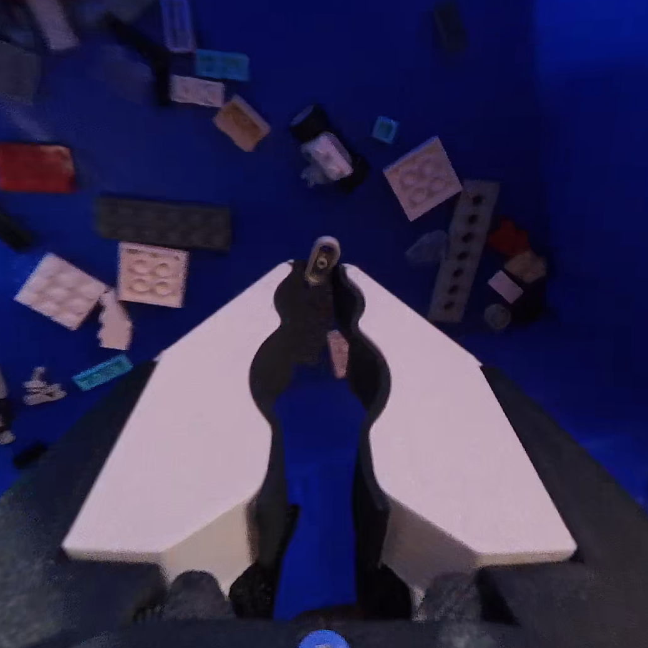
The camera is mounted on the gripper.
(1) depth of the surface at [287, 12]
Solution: about 6.4 inches
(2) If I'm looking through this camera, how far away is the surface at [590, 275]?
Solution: about 7.8 inches
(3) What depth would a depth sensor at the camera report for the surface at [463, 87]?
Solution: about 7.2 inches
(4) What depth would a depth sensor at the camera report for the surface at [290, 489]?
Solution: about 7.8 inches
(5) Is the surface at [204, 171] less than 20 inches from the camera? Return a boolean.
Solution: true
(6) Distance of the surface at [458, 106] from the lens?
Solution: about 7.3 inches
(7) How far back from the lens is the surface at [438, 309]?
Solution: about 8.9 inches
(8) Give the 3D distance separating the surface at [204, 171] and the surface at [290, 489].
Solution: about 4.9 inches
